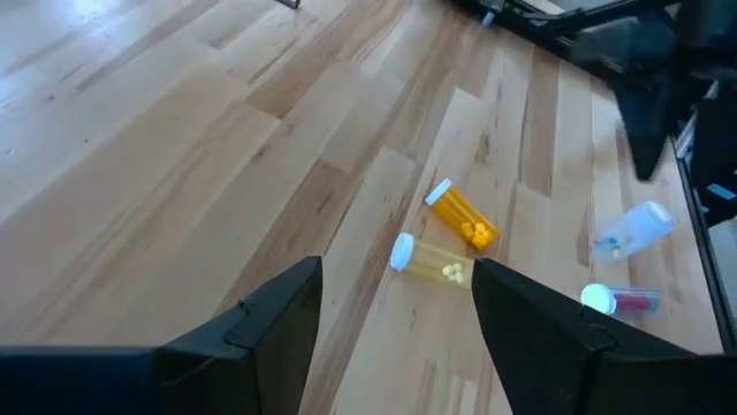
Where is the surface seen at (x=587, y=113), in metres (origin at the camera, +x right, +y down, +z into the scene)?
(0.288, -0.129, 0.492)

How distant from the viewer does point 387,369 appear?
23.8 centimetres

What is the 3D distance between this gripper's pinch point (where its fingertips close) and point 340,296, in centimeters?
15.3

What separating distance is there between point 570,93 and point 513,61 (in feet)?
0.296

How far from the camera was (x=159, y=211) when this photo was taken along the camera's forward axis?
249mm

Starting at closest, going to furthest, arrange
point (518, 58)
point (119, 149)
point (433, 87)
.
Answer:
point (119, 149) → point (433, 87) → point (518, 58)

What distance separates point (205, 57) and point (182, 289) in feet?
0.731

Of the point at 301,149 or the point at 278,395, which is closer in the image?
the point at 278,395

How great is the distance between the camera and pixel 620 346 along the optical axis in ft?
0.193

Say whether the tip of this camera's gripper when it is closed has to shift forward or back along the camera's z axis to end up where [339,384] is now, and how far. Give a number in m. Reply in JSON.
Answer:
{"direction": "forward", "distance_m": 0.115}

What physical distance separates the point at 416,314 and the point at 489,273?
180 millimetres

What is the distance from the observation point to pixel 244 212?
26.7 centimetres

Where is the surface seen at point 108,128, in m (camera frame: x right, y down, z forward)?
(-0.192, -0.060, 0.270)

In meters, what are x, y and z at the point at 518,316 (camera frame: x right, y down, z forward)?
(0.032, 0.023, 0.080)

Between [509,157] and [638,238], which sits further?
[509,157]

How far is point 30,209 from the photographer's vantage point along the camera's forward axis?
0.225 m

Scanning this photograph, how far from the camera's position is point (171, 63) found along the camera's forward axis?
322 mm

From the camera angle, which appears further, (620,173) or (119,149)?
(620,173)

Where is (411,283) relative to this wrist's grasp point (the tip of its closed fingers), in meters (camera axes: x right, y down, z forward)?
(0.020, 0.035, 0.168)

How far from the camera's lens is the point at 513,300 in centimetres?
8.2

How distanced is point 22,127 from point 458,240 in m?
0.326

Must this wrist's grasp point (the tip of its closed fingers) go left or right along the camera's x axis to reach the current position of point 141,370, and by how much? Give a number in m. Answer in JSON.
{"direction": "left", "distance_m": 0.031}

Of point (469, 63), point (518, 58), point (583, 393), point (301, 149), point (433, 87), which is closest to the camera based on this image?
point (583, 393)

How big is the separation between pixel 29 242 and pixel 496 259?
321mm

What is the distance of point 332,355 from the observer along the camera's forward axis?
0.232 m

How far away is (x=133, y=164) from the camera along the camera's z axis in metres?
0.261

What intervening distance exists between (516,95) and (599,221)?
185 millimetres
